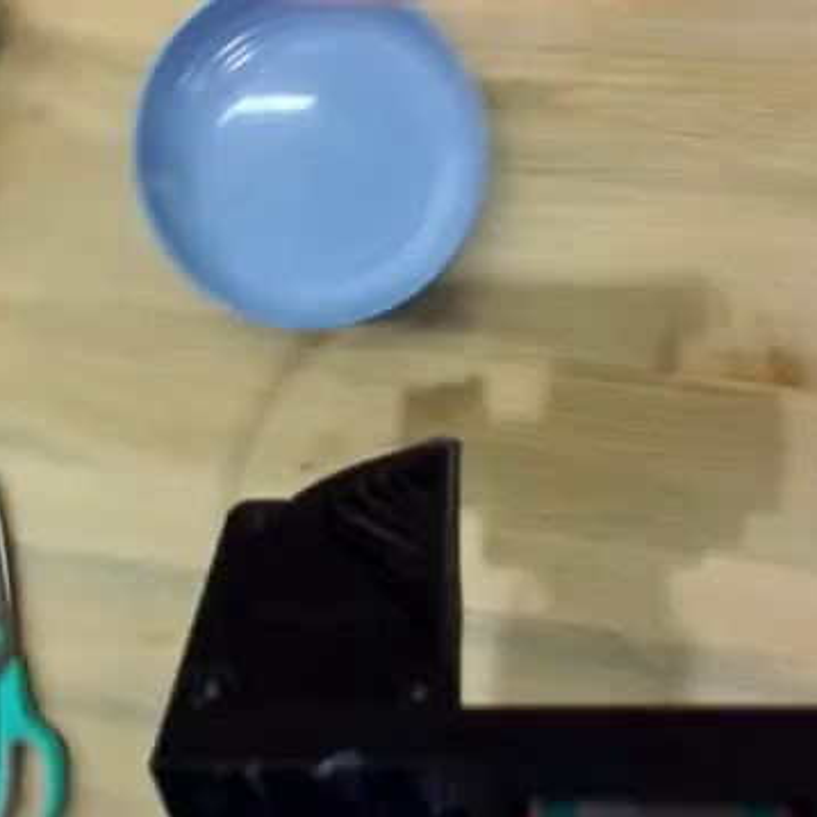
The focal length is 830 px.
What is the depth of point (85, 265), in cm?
44.6
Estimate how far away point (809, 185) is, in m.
0.421
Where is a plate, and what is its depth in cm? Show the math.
Location: (310, 155)
Opposite edges: (135, 164), (490, 164)
Size in the image = 490 − 135 = 355 px
Physical size ≈ 17.8 cm
Depth = focal length × physical size / size in the image = 830 × 17.8 / 355 = 41.6 cm
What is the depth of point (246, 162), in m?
0.434
